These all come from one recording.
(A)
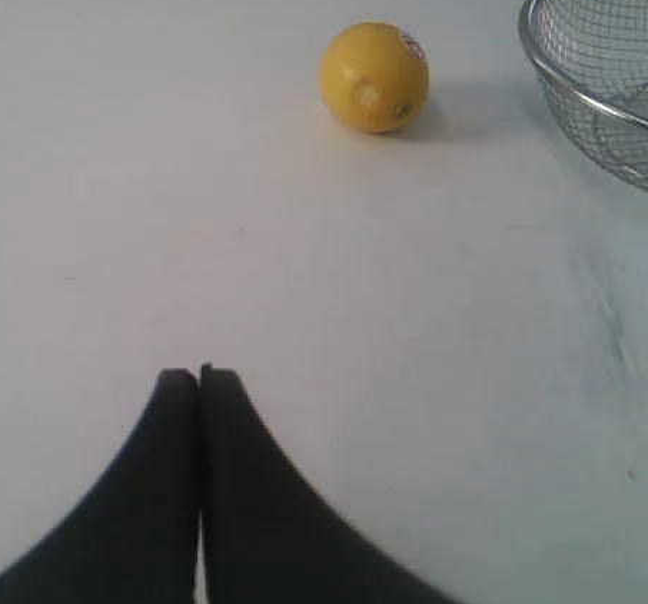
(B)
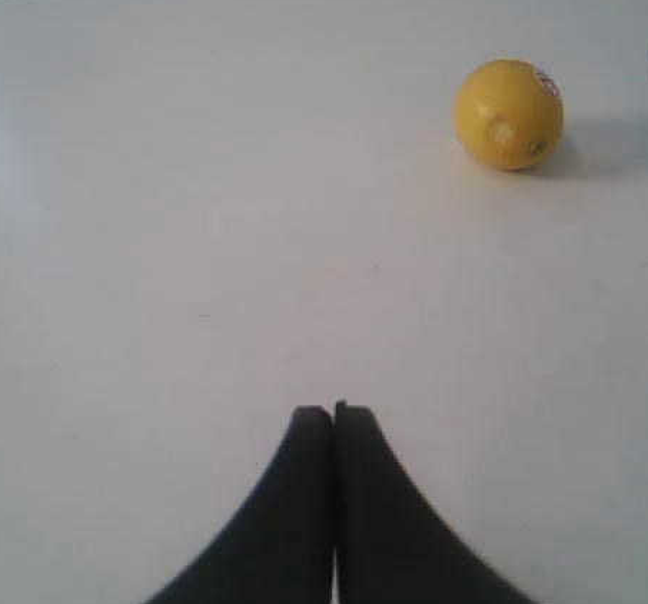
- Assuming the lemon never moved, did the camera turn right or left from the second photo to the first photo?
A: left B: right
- B
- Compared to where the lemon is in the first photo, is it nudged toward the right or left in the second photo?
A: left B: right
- B
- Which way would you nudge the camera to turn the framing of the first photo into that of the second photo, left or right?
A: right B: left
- B
